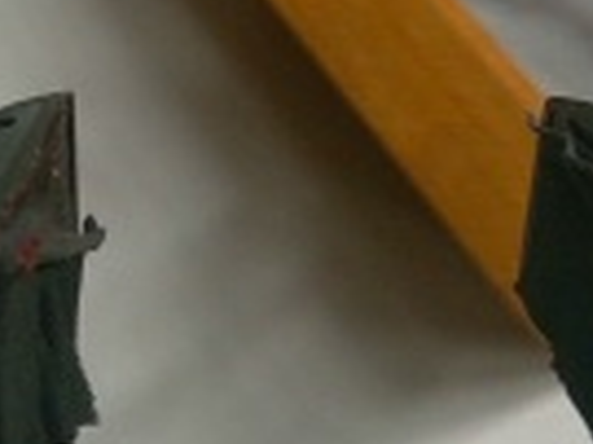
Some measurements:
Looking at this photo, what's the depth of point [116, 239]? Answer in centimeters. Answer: 19.5 cm or so.
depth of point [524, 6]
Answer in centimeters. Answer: Maybe 30.5 cm.
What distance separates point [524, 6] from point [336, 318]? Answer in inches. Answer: It comes to 5.8 in.
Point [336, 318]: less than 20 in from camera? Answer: Yes
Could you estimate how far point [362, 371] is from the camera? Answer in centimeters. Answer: The camera is 20.4 cm from point [362, 371].
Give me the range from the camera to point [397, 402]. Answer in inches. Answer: I'd estimate 8.1 in.
